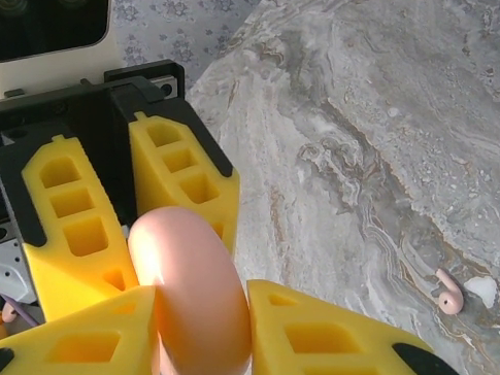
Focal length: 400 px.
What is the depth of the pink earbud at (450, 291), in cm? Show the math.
Physical size ≈ 2.9 cm
Endpoints: (450, 274), (450, 314)
Apparent size = 314 − 274 = 40 px
Distance from the camera = focal length × physical size ÷ apparent size = 400 × 2.9 ÷ 40 = 29.0 cm
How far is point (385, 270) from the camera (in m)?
0.341
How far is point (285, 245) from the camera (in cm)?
42.7
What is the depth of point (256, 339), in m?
0.071
